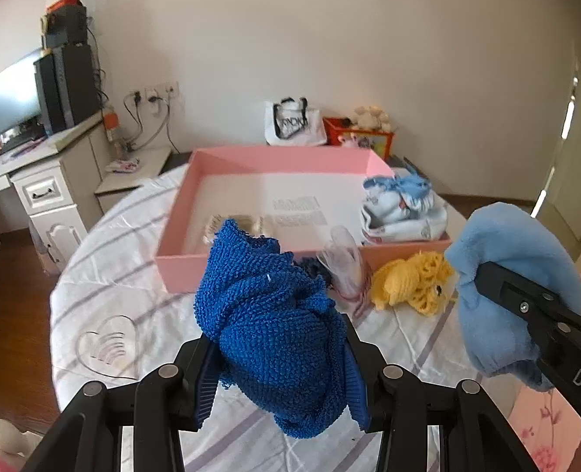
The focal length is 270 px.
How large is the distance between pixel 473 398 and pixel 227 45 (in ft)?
4.847

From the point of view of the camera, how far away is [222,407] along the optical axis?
162 mm

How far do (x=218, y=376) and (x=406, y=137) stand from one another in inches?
72.17

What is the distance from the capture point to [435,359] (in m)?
0.196

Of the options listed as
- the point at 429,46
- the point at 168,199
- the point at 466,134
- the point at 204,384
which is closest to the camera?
the point at 204,384

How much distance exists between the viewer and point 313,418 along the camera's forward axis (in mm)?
83

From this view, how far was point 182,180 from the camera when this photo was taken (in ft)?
1.047

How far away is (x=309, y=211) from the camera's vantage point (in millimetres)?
364

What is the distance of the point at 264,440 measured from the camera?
0.145 metres

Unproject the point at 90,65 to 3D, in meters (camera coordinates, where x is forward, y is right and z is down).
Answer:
(0.873, -0.965, -0.870)

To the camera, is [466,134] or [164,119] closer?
[164,119]

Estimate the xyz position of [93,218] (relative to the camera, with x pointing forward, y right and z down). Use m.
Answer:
(1.013, -0.895, -0.093)

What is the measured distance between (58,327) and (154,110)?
4.425 feet

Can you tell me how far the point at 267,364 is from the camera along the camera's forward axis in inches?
3.18

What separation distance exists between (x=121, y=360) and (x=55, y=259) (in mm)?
1312

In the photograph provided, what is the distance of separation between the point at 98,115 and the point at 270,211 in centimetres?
126.0

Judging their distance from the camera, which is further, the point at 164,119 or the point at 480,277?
the point at 164,119

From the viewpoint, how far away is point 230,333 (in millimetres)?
86

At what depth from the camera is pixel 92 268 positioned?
0.253m

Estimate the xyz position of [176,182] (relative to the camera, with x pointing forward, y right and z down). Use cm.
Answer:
(40.9, -18.4, -8.9)

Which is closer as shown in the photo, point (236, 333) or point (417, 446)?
point (417, 446)

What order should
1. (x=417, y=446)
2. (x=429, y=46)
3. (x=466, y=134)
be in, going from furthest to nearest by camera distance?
(x=466, y=134)
(x=429, y=46)
(x=417, y=446)

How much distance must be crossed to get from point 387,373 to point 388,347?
15.7cm
